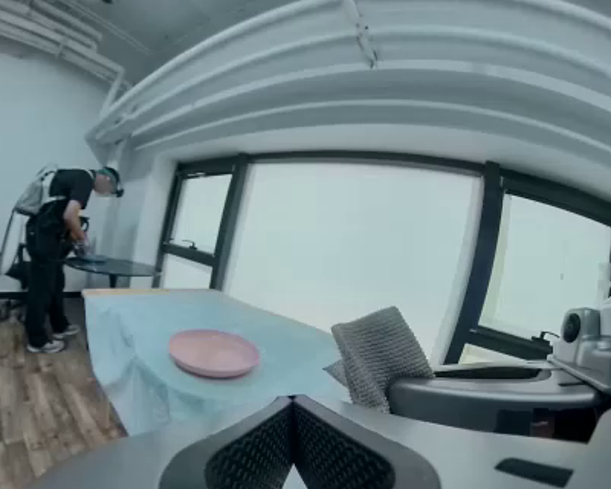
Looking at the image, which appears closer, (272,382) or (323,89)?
(272,382)

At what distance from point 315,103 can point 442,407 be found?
1.442m

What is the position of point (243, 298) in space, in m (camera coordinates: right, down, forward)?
(-0.463, 0.401, 1.649)

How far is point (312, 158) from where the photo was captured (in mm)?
1542

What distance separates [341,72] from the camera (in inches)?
41.34

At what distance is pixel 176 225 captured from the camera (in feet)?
7.163

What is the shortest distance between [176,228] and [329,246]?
166.1 centimetres

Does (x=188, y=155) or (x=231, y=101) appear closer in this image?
(x=231, y=101)

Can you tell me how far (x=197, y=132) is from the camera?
67.64 inches

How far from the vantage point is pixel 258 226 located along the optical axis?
66.68 inches

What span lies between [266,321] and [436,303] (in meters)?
0.873

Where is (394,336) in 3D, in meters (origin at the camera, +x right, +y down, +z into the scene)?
(0.052, 0.052, 0.121)

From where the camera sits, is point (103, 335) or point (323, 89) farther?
point (323, 89)

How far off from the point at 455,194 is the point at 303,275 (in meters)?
1.009

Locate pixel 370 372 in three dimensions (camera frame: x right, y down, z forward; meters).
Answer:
(0.037, 0.070, 0.114)

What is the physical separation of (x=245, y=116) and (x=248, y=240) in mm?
877

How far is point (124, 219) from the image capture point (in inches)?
81.61

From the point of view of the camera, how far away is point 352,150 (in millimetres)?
1414

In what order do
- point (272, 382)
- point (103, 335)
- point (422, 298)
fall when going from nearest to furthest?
point (272, 382), point (103, 335), point (422, 298)

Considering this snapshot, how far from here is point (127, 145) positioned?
2.164 metres

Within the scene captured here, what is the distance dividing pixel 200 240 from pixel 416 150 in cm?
180.5

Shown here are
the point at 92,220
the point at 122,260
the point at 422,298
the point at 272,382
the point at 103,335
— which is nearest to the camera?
the point at 272,382

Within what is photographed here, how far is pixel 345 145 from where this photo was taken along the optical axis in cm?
137.4
